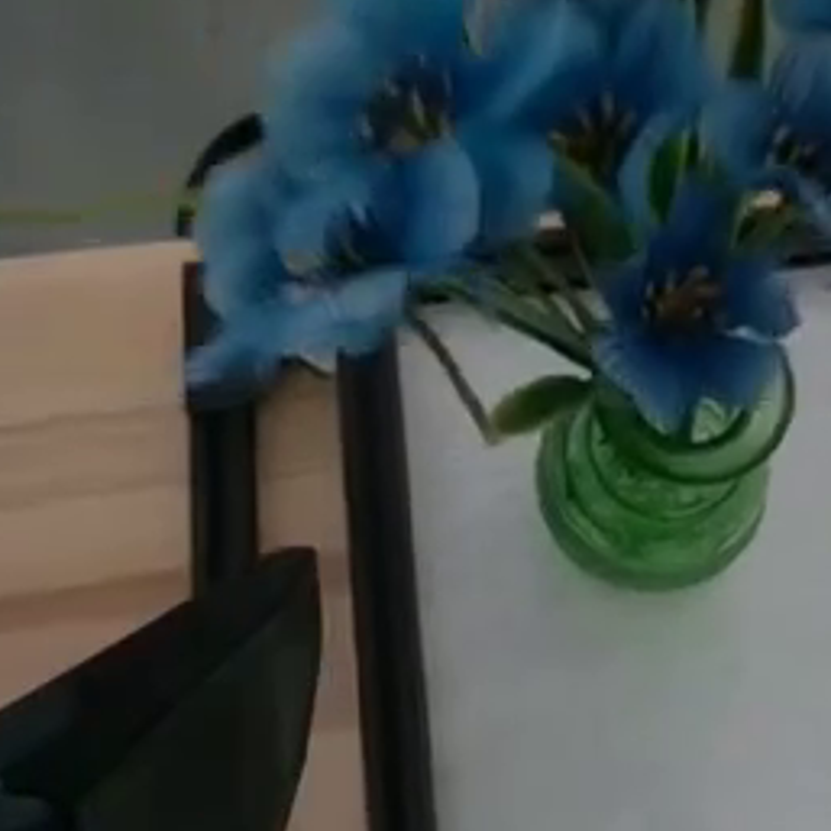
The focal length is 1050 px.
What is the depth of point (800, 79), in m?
0.197
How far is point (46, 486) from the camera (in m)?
0.385
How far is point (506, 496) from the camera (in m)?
0.393
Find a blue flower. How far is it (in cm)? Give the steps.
Position in the image: (696, 295)
Opposite edges: (631, 398), (751, 253)
Size in pixels = √((751 - 631)² + (398 - 253)²) = 188 px
True size ≈ 3.6 cm
Depth = focal length × true size / size in pixels = 1050 × 3.6 / 188 = 20.1 cm
